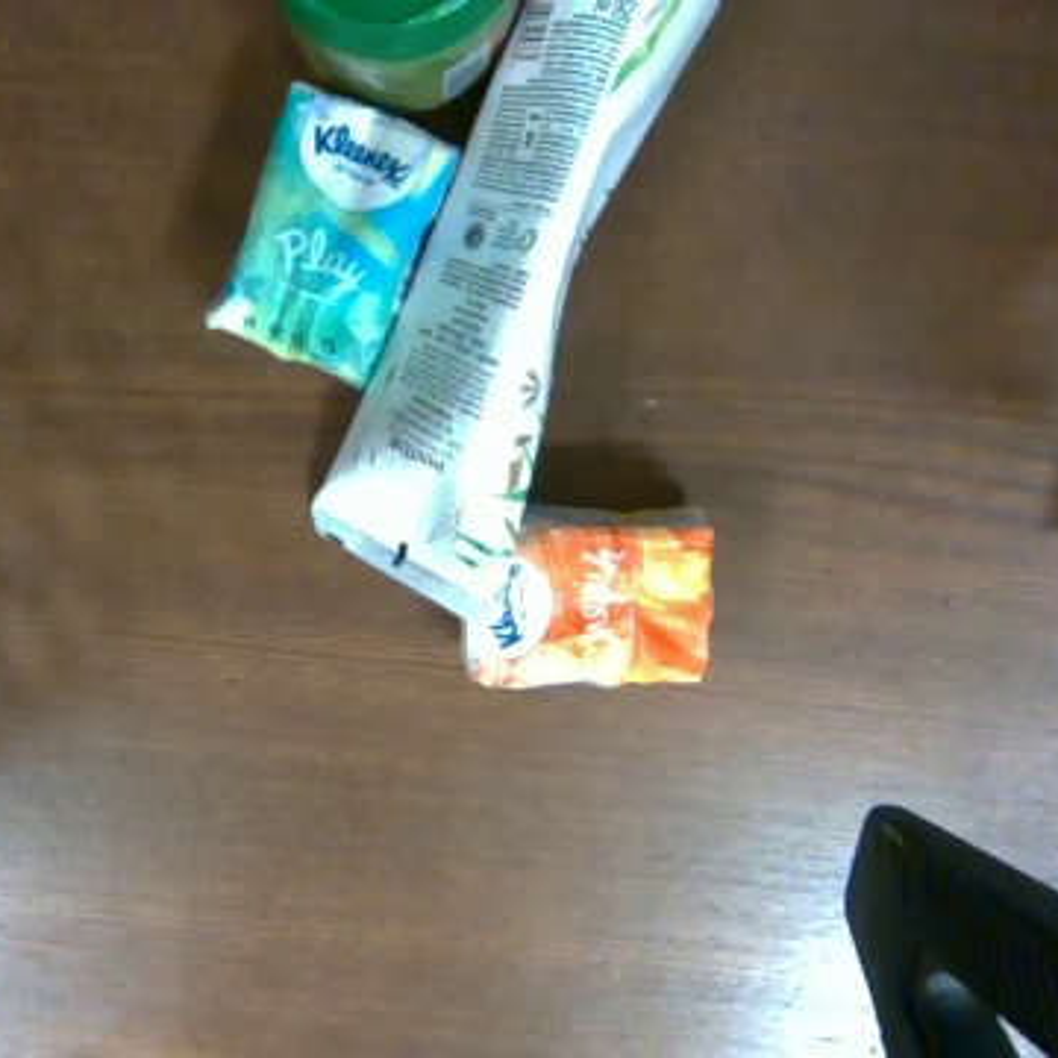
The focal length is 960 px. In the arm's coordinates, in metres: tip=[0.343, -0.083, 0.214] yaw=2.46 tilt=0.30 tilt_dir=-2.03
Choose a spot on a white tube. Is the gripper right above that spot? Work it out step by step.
White tube: at (421, 498)
Going straight down, the gripper lands at: (429, 544)
Gap right in the picture ≈ -0.003 m
Gap up in the picture ≈ 0.013 m
Picture right, in the arm's axes = (cos(yaw), sin(yaw)) = (cos(2.46), sin(2.46)) = (-0.777, 0.630)
Picture up, in the arm's axes = (-sin(yaw), cos(yaw)) = (-0.630, -0.777)
Move = gap right × picture right + gap up × picture up = -0.003 × (-0.777, 0.630) + 0.013 × (-0.630, -0.777) = (-0.006, -0.012) m
New position = tip + move = (0.343, -0.083) + (-0.006, -0.012) = (0.337, -0.095) m
Length of the move = √((-0.006)² + (-0.012)²) = 0.013 m
Lined up (within 0.02 m)? 0.013 < 0.02, so yes
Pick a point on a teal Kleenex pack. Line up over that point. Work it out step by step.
Teal Kleenex pack: at (357, 177)
Going straight down, the gripper lands at: (429, 544)
Gap right in the picture ≈ -0.022 m
Gap up in the picture ≈ 0.103 m
Picture right, in the arm's axes = (cos(yaw), sin(yaw)) = (cos(2.46), sin(2.46)) = (-0.777, 0.630)
Picture up, in the arm's axes = (-sin(yaw), cos(yaw)) = (-0.630, -0.777)
Move = gap right × picture right + gap up × picture up = -0.022 × (-0.777, 0.630) + 0.103 × (-0.630, -0.777) = (-0.048, -0.094) m
New position = tip + move = (0.343, -0.083) + (-0.048, -0.094) = (0.295, -0.177) m
Length of the move = √((-0.048)² + (-0.094)²) = 0.106 m
Lined up already (within 0.02 m)? 0.106 ≥ 0.02, so no
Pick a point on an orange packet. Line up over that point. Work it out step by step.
Orange packet: at (598, 618)
Going straight down, the gripper lands at: (429, 544)
Gap right in the picture ≈ 0.052 m
Gap up in the picture ≈ -0.024 m
Picture right, in the arm's axes = (cos(yaw), sin(yaw)) = (cos(2.46), sin(2.46)) = (-0.777, 0.630)
Picture up, in the arm's axes = (-sin(yaw), cos(yaw)) = (-0.630, -0.777)
Move = gap right × picture right + gap up × picture up = 0.052 × (-0.777, 0.630) + (-0.024) × (-0.630, -0.777) = (-0.025, 0.051) m
New position = tip + move = (0.343, -0.083) + (-0.025, 0.051) = (0.318, -0.032) m
Length of the move = √((-0.025)² + 0.051²) = 0.057 m
Lined up already (within 0.02 m)? 0.057 ≥ 0.02, so no
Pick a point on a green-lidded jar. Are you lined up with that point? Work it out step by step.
Green-lidded jar: at (401, 48)
Going straight down, the gripper lands at: (429, 544)
Gap right in the picture ≈ -0.008 m
Gap up in the picture ≈ 0.125 m
Picture right, in the arm's axes = (cos(yaw), sin(yaw)) = (cos(2.46), sin(2.46)) = (-0.777, 0.630)
Picture up, in the arm's axes = (-sin(yaw), cos(yaw)) = (-0.630, -0.777)
Move = gap right × picture right + gap up × picture up = -0.008 × (-0.777, 0.630) + 0.125 × (-0.630, -0.777) = (-0.073, -0.102) m
New position = tip + move = (0.343, -0.083) + (-0.073, -0.102) = (0.270, -0.185) m
Length of the move = √((-0.073)² + (-0.102)²) = 0.125 m
Lined up (within 0.02 m)? 0.125 ≥ 0.02, so no
